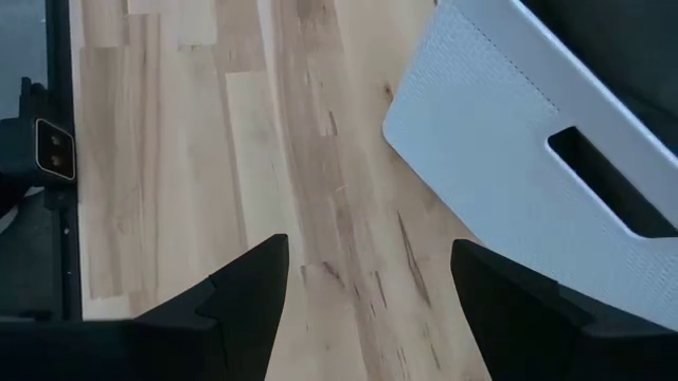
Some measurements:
### Estimate the distance from the camera to pixel (x=84, y=180).
1) 19 inches 2) 12 inches 3) 47 inches 4) 30 inches
2)

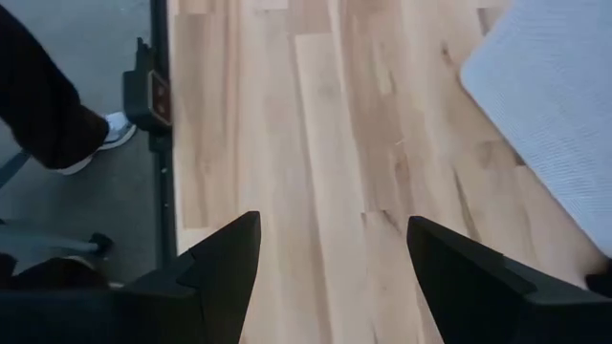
### Estimate the distance from the camera to pixel (x=589, y=161).
1) 11 inches 2) 7 inches 3) 16 inches
1)

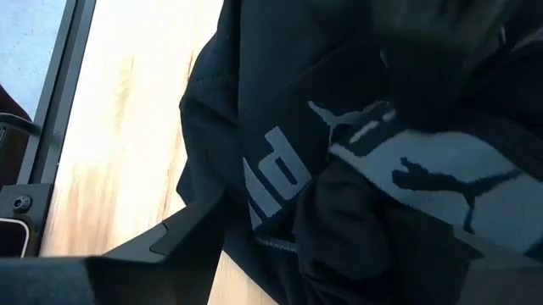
### Estimate the distance from the camera to pixel (x=441, y=101).
1) 5 inches 2) 8 inches 3) 3 inches
3)

